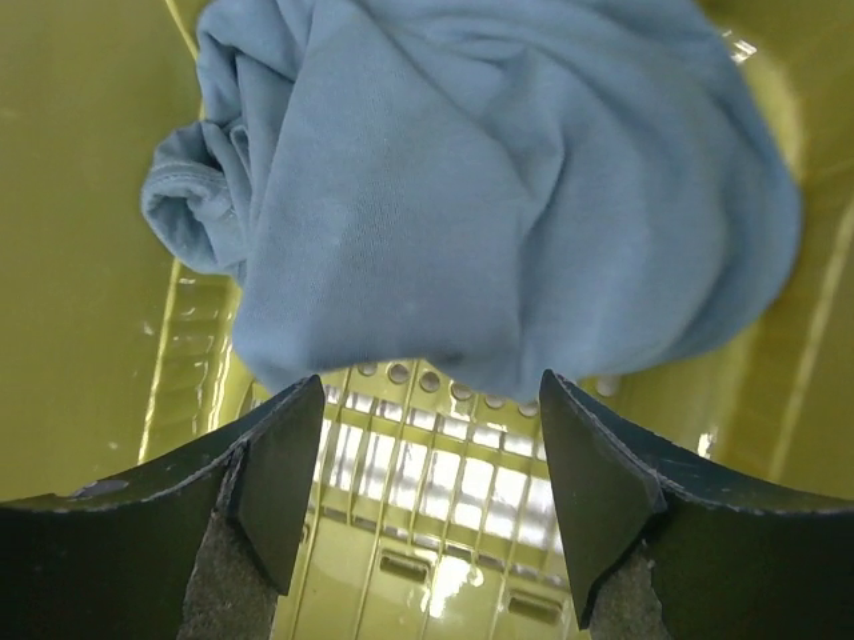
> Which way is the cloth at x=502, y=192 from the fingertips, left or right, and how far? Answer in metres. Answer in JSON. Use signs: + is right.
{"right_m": 0.022}
